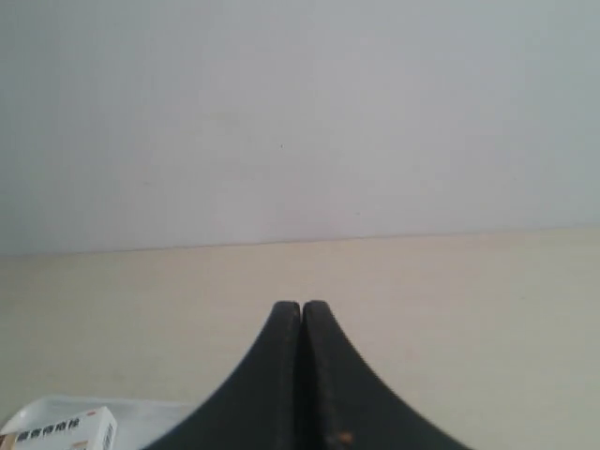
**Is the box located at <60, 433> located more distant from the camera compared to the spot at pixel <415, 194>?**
No

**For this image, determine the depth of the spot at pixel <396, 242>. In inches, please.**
25.8in

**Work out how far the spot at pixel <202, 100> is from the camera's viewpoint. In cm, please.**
61.2cm

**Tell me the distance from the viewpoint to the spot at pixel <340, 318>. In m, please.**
0.539m

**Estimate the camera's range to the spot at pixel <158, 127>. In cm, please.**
64.9cm

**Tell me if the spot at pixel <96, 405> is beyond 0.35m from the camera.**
Yes

